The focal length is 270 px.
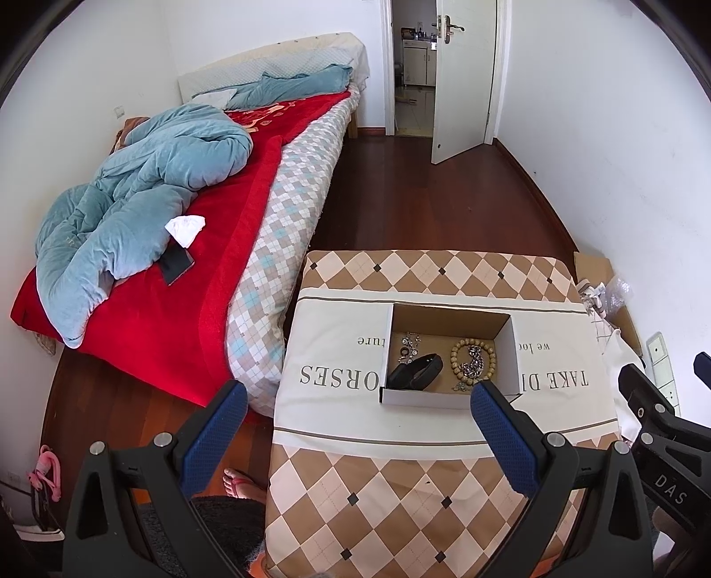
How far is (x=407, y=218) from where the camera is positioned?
130.1cm

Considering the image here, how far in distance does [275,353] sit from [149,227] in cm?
40.8

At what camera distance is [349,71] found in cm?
141.9

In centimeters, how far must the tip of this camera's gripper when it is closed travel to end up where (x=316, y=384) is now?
27.2

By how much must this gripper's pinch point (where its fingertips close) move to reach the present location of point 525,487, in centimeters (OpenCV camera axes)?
(5.2, 2.2, -7.4)

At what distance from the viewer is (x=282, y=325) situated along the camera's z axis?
0.508 meters

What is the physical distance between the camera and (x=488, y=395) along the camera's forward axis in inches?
3.66

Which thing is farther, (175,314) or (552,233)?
(552,233)

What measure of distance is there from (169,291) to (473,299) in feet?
1.838

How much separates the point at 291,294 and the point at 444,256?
0.314 m

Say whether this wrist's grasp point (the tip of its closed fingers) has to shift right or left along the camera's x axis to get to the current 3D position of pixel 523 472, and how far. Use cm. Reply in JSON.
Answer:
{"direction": "right", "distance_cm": 5.1}

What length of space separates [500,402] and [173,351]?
1.728 feet

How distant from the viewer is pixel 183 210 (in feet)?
1.962

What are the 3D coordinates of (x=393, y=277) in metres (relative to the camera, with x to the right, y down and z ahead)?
(0.065, -0.043, 0.488)

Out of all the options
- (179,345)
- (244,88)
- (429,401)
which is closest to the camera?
(429,401)

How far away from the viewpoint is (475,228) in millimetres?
1236

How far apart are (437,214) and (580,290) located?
0.803m

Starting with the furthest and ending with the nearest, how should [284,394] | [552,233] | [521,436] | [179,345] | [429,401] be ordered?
1. [552,233]
2. [179,345]
3. [284,394]
4. [429,401]
5. [521,436]

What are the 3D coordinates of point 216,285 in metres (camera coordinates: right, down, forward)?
(-0.246, -0.028, 0.430)

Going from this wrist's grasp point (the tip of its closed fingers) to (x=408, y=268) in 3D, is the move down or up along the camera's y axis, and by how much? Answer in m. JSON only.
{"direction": "up", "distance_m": 0.097}

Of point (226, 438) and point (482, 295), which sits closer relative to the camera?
point (226, 438)

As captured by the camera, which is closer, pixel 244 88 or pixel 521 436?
pixel 521 436

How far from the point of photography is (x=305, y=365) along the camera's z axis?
1.311 feet

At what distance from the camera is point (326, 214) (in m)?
1.356

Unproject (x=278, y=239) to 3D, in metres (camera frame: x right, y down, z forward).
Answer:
(-0.169, -0.133, 0.554)

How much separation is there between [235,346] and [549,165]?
1.757 m

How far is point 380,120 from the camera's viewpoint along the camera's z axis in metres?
1.904
